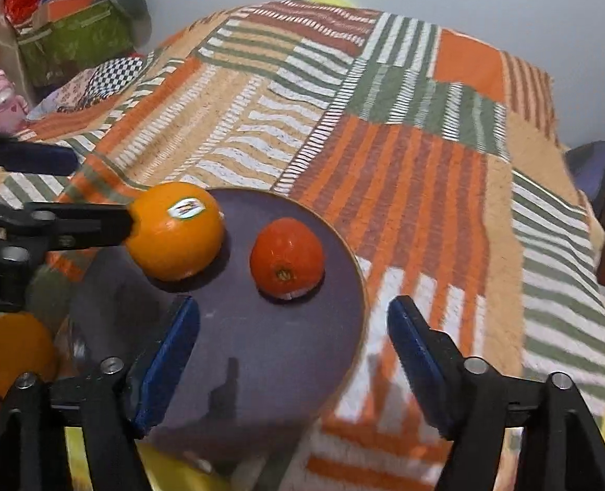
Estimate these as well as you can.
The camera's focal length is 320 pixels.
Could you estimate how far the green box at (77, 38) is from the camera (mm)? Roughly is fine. Roughly 887 mm from the viewpoint.
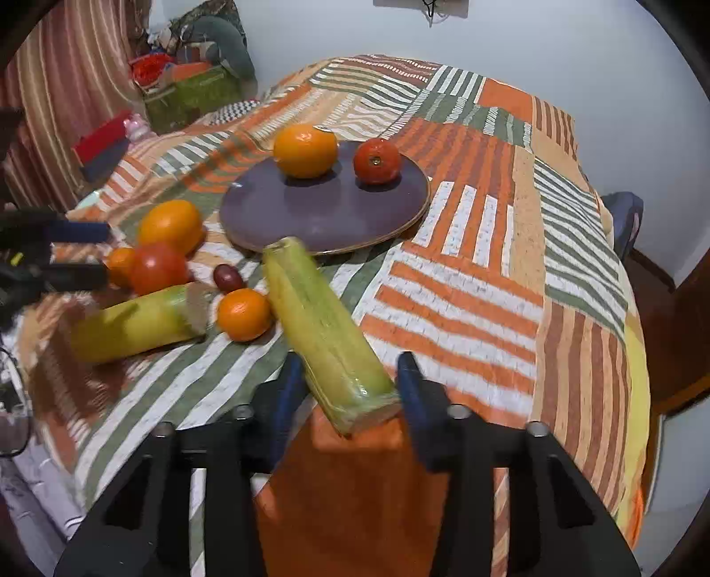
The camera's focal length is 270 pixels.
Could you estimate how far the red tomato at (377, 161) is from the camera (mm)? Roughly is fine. Roughly 222 mm from the viewpoint.
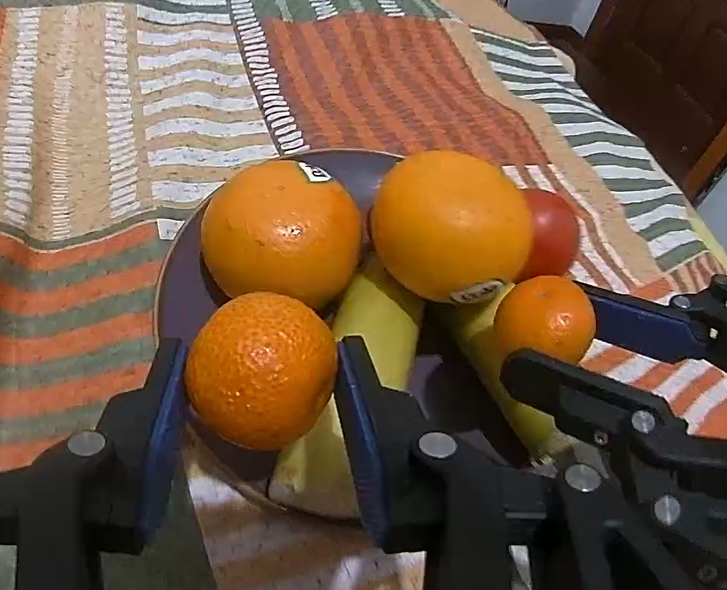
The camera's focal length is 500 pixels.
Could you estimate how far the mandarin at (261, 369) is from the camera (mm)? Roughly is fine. Roughly 98 mm from the viewpoint.
